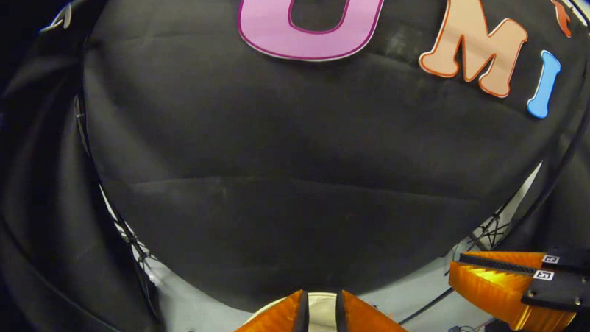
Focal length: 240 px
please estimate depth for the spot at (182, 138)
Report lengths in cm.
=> 48.6 cm
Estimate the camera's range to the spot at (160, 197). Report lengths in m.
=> 0.546 m
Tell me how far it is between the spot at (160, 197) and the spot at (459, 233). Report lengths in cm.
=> 101.7 cm
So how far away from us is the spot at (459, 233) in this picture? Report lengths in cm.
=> 70.2 cm
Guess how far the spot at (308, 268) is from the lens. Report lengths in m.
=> 0.763 m
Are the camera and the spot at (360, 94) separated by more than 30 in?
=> nope
